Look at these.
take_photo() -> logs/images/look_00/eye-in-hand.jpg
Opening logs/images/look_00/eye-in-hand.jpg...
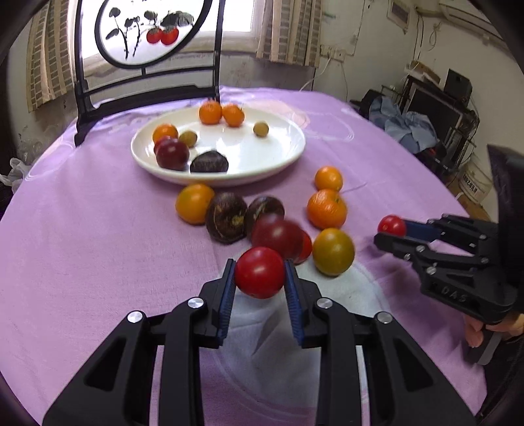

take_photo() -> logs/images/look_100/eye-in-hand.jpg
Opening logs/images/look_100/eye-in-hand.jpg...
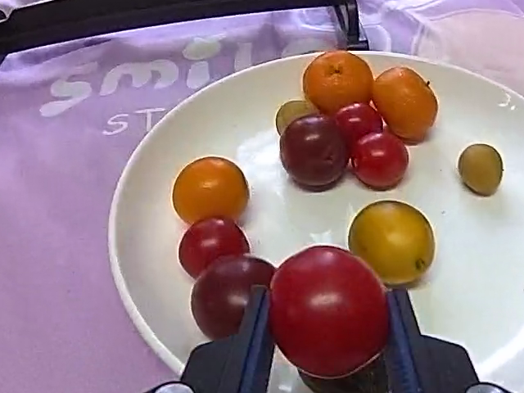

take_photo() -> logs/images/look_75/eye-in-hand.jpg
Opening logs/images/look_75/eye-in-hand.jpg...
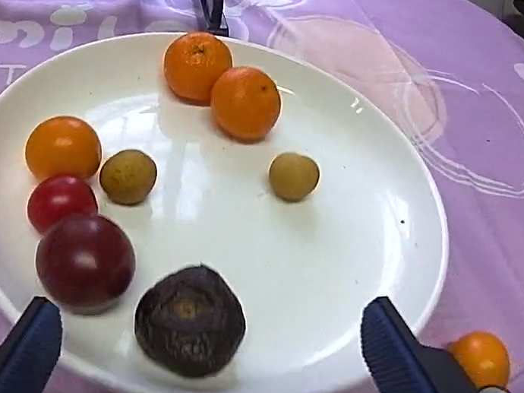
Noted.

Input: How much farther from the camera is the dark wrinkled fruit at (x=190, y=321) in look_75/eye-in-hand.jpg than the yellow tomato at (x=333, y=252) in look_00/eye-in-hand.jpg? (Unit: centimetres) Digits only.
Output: 2.5
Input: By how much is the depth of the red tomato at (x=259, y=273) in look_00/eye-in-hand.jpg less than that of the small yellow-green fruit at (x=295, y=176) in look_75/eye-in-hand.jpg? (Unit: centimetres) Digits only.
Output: 14.5
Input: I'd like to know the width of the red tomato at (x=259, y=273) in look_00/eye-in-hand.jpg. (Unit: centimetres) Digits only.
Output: 2.7
